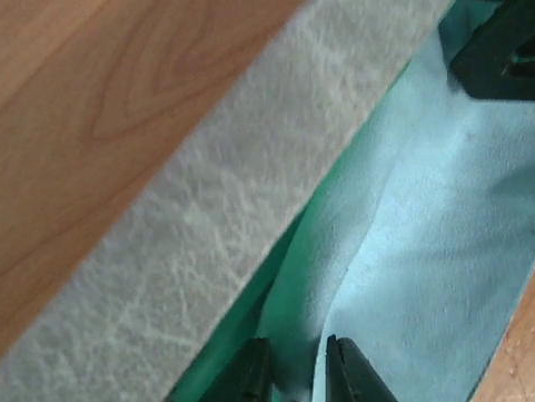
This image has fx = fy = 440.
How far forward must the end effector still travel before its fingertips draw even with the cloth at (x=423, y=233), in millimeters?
Estimated 46 millimeters.
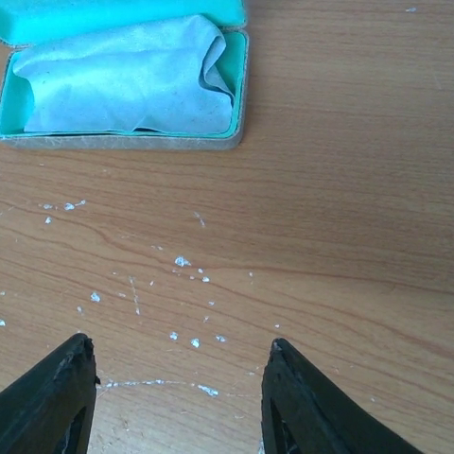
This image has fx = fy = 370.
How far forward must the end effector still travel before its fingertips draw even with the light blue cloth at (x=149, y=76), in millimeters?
Estimated 162 millimeters.
